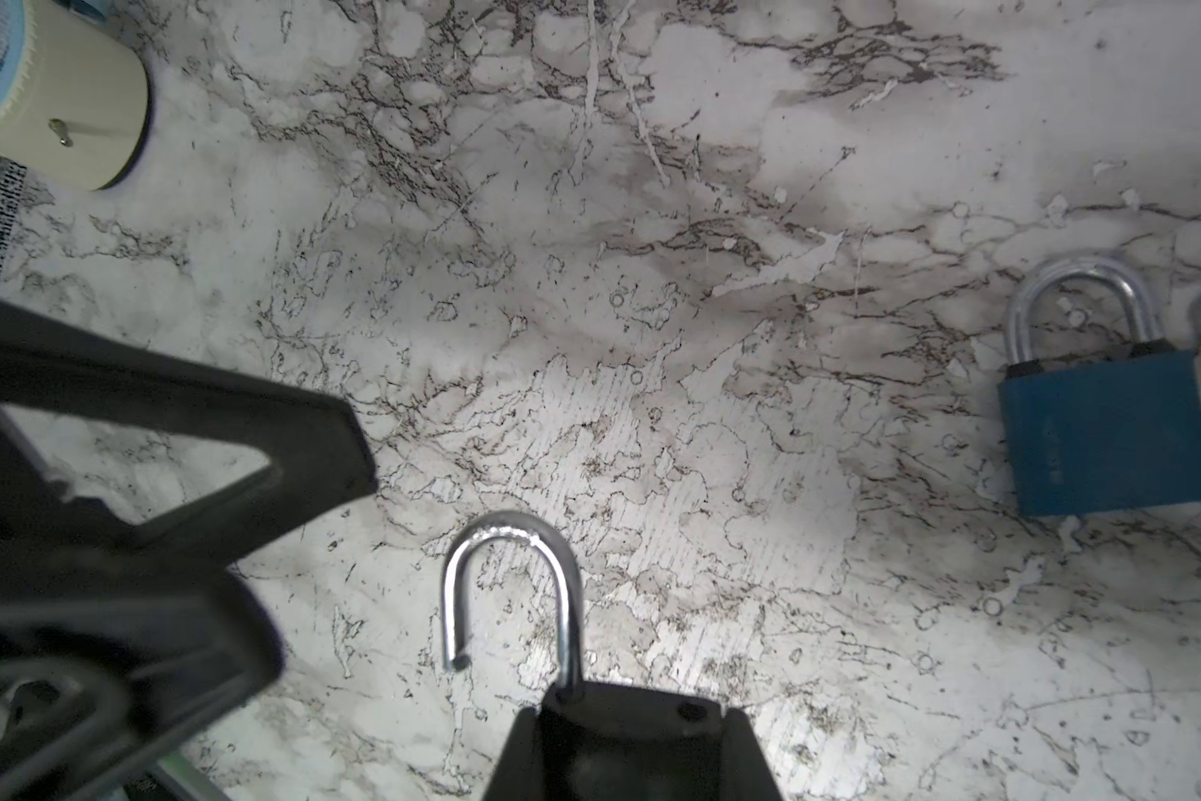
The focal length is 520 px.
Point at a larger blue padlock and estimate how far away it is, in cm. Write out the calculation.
Pixel: (1107, 427)
Edge pixels: (1077, 255), (1119, 509)
Size in the image = √((1119 - 1077)² + (509 - 255)²) = 257 px
Physical size ≈ 7.0 cm
Distance = focal length · physical size / size in the image = 520 · 7.0 / 257 = 14.2 cm
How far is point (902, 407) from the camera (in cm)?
17.4
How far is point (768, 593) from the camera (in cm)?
18.5
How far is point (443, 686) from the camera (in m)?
0.226
